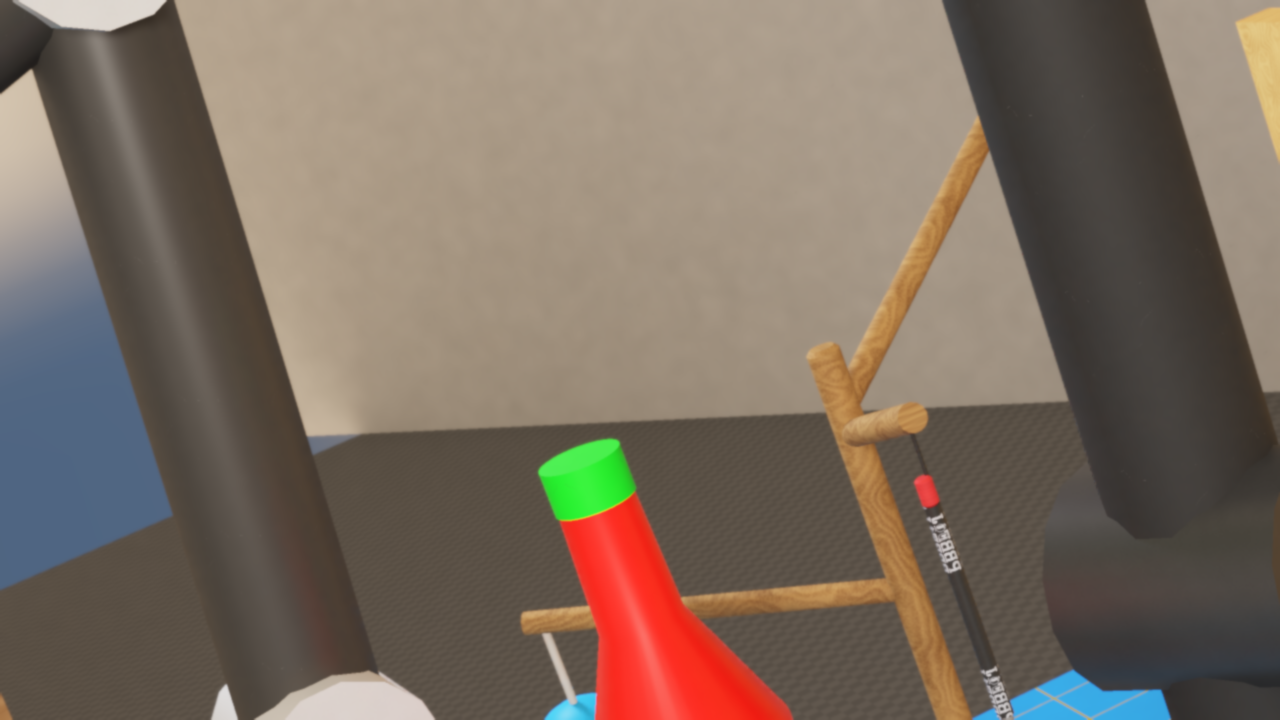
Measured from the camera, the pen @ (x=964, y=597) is 1.07 m away.
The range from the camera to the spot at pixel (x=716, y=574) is 3.95 m.
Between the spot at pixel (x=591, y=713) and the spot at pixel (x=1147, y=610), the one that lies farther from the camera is the spot at pixel (x=591, y=713).
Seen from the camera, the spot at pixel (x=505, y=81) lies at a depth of 4.81 m.
